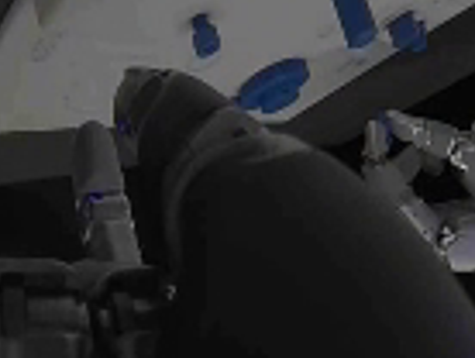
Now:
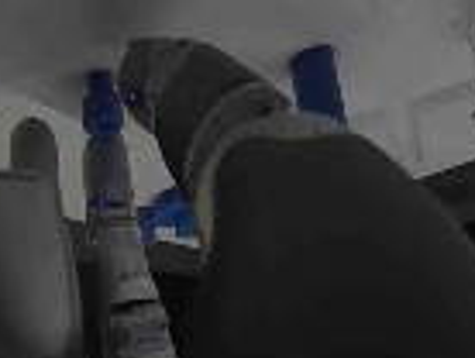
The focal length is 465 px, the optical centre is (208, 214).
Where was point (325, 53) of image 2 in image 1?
out of view
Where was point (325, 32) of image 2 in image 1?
out of view
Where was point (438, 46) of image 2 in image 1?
out of view
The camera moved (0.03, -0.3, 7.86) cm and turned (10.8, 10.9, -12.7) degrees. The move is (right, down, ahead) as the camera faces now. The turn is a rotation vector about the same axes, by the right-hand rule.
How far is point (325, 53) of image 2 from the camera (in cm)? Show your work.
Same point in image 1: out of view, so can't triangulate
Estimated depth ≈ 14.8 cm
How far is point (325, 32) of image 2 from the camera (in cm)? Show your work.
Same point in image 1: out of view, so can't triangulate
Estimated depth ≈ 14.2 cm
